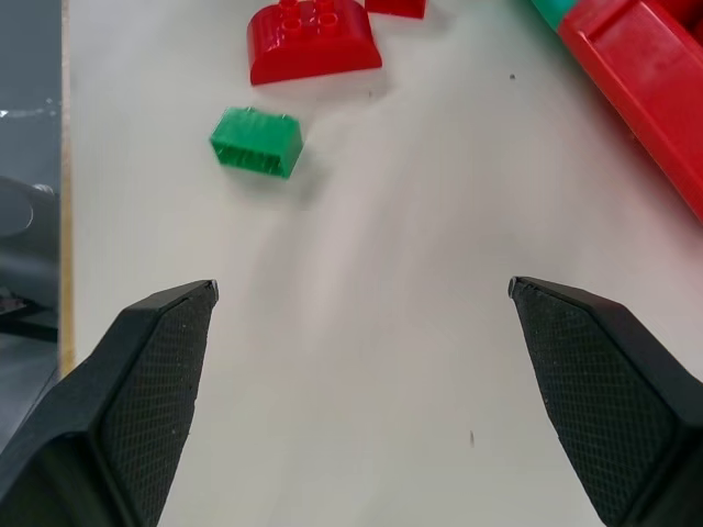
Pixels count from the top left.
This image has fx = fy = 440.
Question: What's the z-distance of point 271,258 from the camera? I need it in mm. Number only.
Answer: 167

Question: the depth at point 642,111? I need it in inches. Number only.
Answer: 6.2

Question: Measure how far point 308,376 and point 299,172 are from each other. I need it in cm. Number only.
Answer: 8.5

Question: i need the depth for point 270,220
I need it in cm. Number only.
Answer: 17.4

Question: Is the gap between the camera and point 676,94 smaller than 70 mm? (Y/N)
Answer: N

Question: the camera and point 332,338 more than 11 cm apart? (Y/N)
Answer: Y

